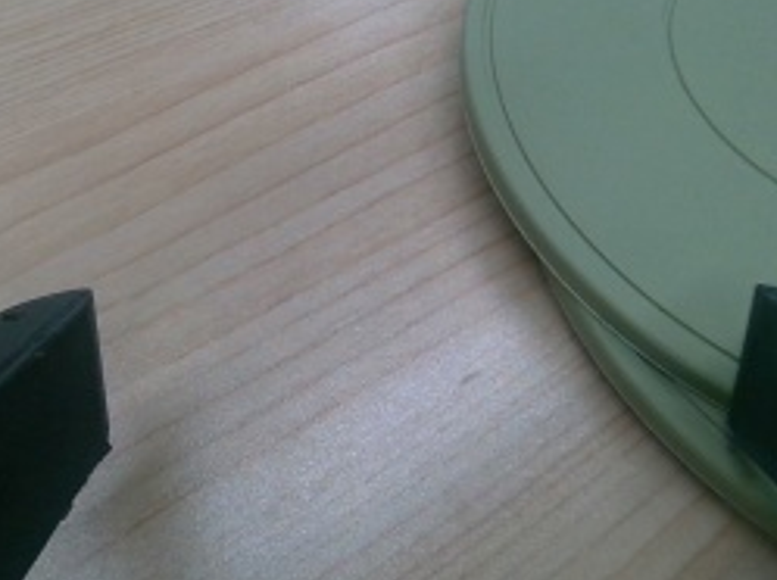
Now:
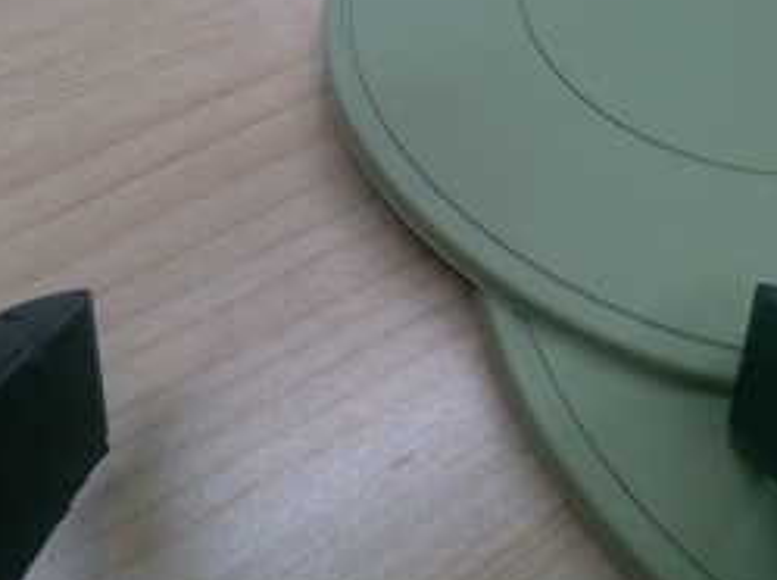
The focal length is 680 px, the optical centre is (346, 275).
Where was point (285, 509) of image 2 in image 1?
[366, 423]
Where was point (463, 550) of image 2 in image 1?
[531, 455]
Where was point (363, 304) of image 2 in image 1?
[424, 241]
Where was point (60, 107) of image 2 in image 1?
[125, 71]
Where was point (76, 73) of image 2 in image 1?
[136, 39]
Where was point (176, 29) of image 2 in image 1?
out of view
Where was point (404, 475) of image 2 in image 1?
[472, 391]
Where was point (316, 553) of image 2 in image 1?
[397, 461]
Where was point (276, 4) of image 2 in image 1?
out of view
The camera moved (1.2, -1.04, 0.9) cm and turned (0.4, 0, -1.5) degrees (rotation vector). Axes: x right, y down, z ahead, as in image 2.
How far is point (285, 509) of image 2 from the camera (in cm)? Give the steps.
Match in image 1: (366, 423)
Lens distortion: small
Without the rotation = (366, 423) rotated by (-0.4, 0, 1.5) degrees = (362, 428)
Parallax in y = 428 - 509 = -81 px
Pixels from centre = 428 - 275 = 153 px
Depth = (focal length * move down - pixels from centre * move ahead) / parallax = (680 * (-1.04) - 153 * 0.9) / (-81) = (-707.2 - 137.7) / (-81) = -844.9 / (-81) = 10.4 cm
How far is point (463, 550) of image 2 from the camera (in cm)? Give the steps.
Match in image 1: (531, 455)
Lens distortion: small
Without the rotation = (531, 455) rotated by (-0.4, 0, 1.5) degrees = (527, 465)
Parallax in y = 465 - 550 = -85 px
Pixels from centre = 465 - 275 = 190 px
Depth = (focal length * move down - pixels from centre * move ahead) / parallax = (680 * (-1.04) - 190 * 0.9) / (-85) = (-707.2 - 171) / (-85) = -878.2 / (-85) = 10.3 cm
